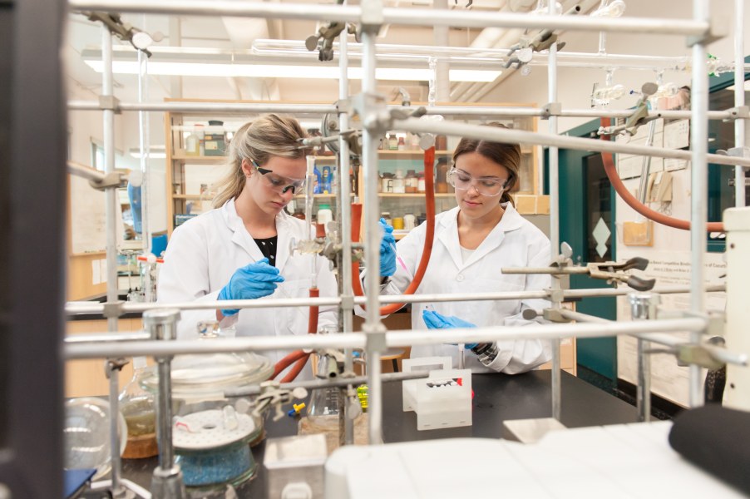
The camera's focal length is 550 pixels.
Q1. Is the distance from the camera to the orange rubber tubing at (426,238) smaller than the distance from the camera to the surface at (269,135)? Answer yes or no.
A1. Yes.

Q2. Tell me the distance from the camera to the metal support rod at (384,299). Measure in inches. No need to be exact.
A2. 42 in.

Q3. What's the 3D distance the white plastic box at (438,393) to the glass beaker at (326,395) in inches? No need to be exact.
A3. 8 in.

Q4. Compute the depth of the blue nitrile glove at (250,283) in camera coordinates. Measure in inches. No need to be exact.
A4. 50 in.

Q5. What's the distance to the white plastic box at (438,393) from the camera position in inches? No need to be exact.
A5. 38 in.

